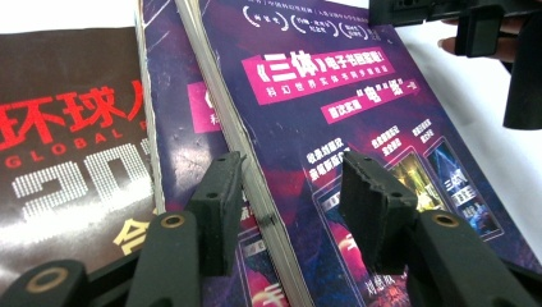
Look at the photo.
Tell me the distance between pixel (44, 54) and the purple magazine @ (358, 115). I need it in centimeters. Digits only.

14.8

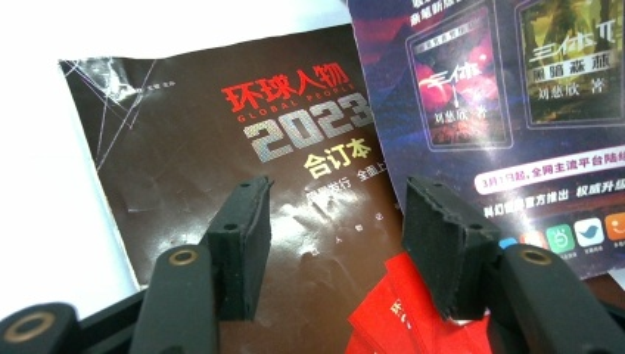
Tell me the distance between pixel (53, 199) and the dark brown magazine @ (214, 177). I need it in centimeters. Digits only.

6.4

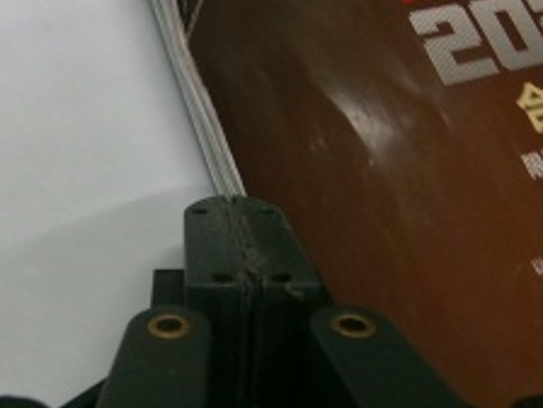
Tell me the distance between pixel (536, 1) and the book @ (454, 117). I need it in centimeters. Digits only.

6.1

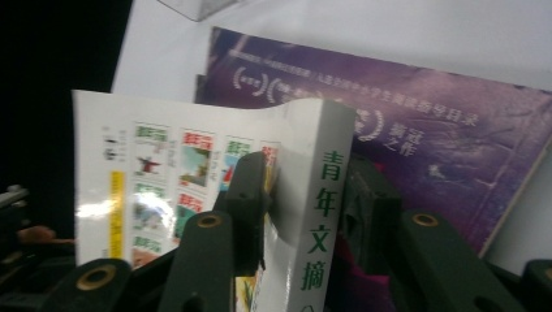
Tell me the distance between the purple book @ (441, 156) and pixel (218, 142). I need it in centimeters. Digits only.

10.7

